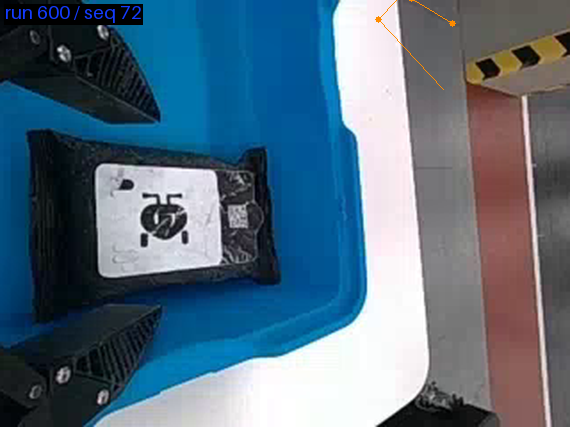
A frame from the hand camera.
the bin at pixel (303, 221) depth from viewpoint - 26cm
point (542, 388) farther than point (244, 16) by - 238cm
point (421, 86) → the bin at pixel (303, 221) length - 178cm
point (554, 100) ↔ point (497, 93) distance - 114cm
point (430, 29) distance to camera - 188cm
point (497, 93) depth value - 239cm
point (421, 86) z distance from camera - 180cm
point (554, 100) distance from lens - 310cm
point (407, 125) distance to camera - 41cm
